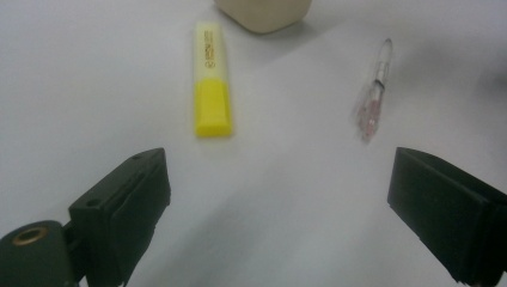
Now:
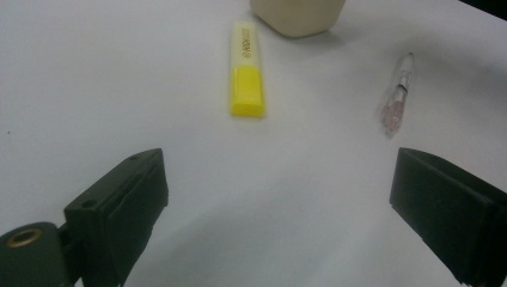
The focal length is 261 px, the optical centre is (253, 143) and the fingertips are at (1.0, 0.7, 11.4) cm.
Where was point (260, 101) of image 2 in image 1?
[225, 120]
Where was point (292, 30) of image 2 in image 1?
[260, 26]
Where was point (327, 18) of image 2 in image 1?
[297, 9]
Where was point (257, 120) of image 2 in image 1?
[225, 139]
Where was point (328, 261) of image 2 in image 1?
out of view
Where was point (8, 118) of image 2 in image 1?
out of view
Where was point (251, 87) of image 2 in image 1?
[216, 105]
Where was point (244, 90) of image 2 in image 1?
[209, 109]
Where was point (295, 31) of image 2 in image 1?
[264, 27]
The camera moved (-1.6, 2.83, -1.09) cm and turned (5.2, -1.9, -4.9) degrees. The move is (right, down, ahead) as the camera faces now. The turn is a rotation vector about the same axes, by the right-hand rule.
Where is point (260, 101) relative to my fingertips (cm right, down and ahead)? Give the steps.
Same point in image 1: (225, 120)
Lens distortion: small
Corrected for the turn = (225, 120) rotated by (-5.2, 1.9, 4.9) degrees = (235, 142)
Shift in y = 142 - 101 = 41 px
Pixels from centre = 142 - 143 = -1 px
Depth = (focal length · move down - pixels from centre · move ahead) / shift = (261 · 2.83 - (-1) · (-1.09)) / 41 = (738.63 - 1.09) / 41 = 737.54 / 41 = 18.0 cm
Right of the camera = (x - centre x) · depth / focal length = (260 - 253) · 18.0 / 261 = 0.5 cm
Down from the camera = (y - centre y) · depth / focal length = (101 - 143) · 18.0 / 261 = -2.9 cm
From the fingertips = (right, down, depth) - fingertips = (0.5, -2.9, 18.0) - (1.0, 0.7, 11.4) = (-0.5, -3.6, 6.6) cm
Between the fingers? no
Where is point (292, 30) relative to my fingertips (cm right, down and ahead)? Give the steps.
Same point in image 1: (260, 26)
Lens distortion: small
Corrected for the turn = (260, 26) rotated by (-5.2, 1.9, 4.9) degrees = (277, 55)
Shift in y = 55 - 30 = 25 px
Pixels from centre = 55 - 143 = -88 px
Depth = (focal length · move down - pixels from centre · move ahead) / shift = (261 · 2.83 - (-88) · (-1.09)) / 25 = (738.63 - 95.92) / 25 = 642.71 / 25 = 25.7 cm
Right of the camera = (x - centre x) · depth / focal length = (292 - 253) · 25.7 / 261 = 3.8 cm
Down from the camera = (y - centre y) · depth / focal length = (30 - 143) · 25.7 / 261 = -11.1 cm
From the fingertips = (right, down, depth) - fingertips = (3.8, -11.1, 25.7) - (1.0, 0.7, 11.4) = (2.8, -11.8, 14.3) cm
Between the fingers? no
